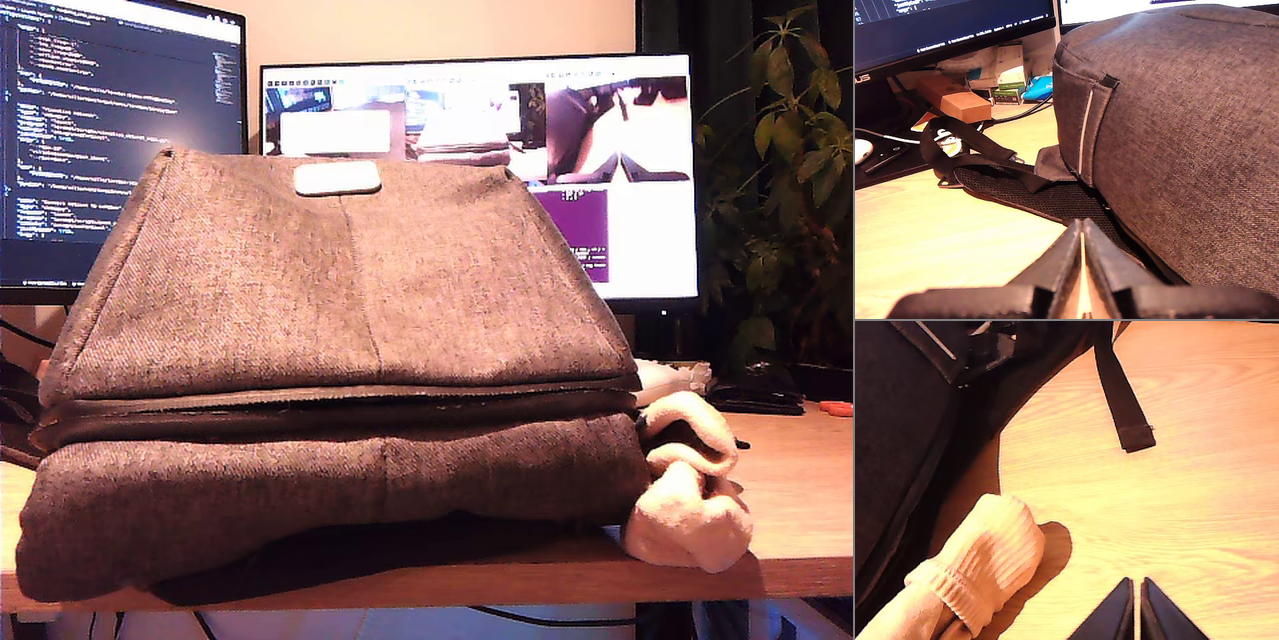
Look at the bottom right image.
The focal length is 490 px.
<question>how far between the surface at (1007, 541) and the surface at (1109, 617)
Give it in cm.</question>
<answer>~19.3 centimetres</answer>
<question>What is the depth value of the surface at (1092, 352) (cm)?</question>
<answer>~45.5 centimetres</answer>
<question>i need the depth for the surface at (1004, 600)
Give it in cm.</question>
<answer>~29.8 centimetres</answer>
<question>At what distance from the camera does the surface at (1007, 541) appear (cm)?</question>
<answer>~29.2 centimetres</answer>
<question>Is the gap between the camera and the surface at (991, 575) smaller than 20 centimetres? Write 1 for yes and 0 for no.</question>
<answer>0</answer>
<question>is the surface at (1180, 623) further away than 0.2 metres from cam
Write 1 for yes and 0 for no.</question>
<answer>0</answer>
